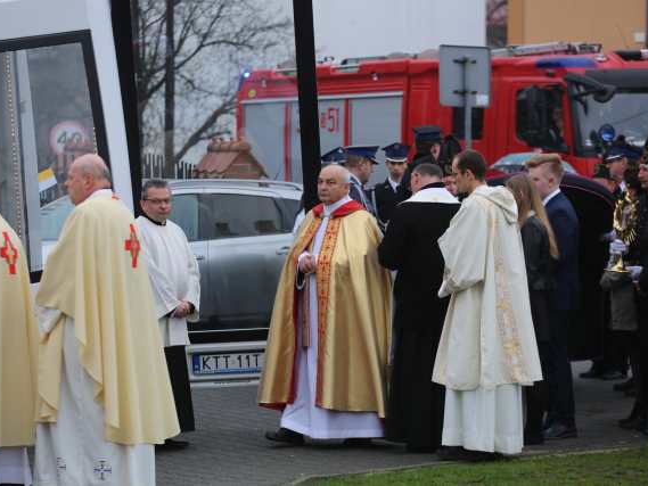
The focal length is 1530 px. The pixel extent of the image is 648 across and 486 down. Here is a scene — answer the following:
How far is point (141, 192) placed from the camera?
10381mm

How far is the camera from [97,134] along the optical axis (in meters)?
9.81

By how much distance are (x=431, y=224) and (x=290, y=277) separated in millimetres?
1075

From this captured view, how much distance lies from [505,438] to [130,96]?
10.9ft

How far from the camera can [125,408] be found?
8.20m

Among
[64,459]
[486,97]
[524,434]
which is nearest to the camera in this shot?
[64,459]

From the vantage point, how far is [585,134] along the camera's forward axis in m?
21.2

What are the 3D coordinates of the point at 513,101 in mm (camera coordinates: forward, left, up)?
(21334, -2638, 1971)

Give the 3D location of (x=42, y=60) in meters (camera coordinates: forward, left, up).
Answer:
(9.74, 1.80, 1.16)

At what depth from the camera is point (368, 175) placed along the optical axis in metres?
14.5

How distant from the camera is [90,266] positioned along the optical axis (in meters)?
8.15

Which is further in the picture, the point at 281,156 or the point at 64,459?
the point at 281,156

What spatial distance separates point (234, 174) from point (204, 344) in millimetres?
1285

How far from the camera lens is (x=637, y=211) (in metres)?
10.6

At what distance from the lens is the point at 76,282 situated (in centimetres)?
812

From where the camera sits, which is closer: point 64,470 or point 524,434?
point 64,470

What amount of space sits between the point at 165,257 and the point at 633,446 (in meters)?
3.34

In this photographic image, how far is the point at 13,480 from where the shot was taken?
28.8 ft

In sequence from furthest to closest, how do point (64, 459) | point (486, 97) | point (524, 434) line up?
point (486, 97) > point (524, 434) > point (64, 459)

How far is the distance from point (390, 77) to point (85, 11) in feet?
40.8

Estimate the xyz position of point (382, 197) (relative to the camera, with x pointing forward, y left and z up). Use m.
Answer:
(14.07, -0.54, 0.42)

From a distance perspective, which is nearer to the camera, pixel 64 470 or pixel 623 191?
pixel 64 470

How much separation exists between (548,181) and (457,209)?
102 cm
